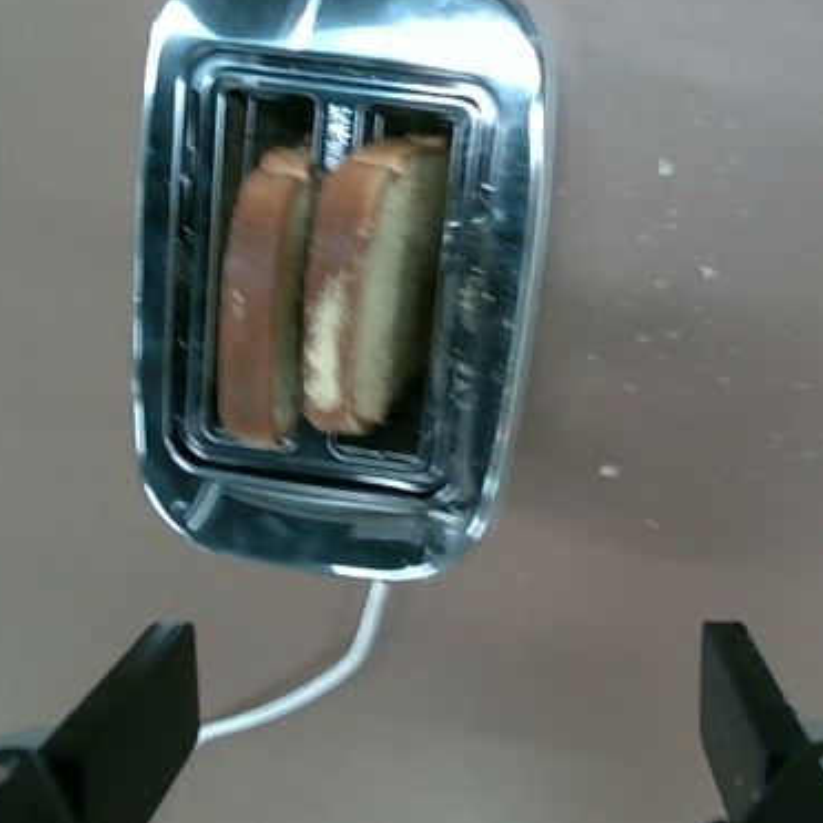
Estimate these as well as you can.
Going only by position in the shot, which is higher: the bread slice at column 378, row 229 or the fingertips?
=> The bread slice at column 378, row 229
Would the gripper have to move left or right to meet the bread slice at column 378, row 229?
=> Left
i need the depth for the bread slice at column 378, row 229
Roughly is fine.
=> 0.29m
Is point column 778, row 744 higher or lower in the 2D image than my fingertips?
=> Lower
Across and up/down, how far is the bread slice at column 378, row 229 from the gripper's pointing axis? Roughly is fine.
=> 0.03m to the left, 0.08m up
